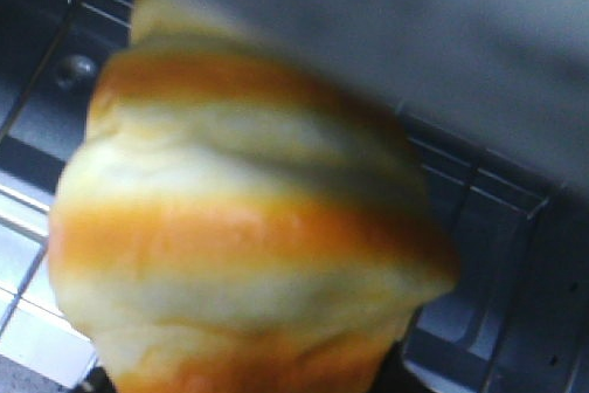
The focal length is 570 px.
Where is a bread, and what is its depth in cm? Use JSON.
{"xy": [248, 246], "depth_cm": 8.8}
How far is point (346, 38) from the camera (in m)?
0.090
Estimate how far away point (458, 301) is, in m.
0.197
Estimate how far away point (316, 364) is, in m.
0.096
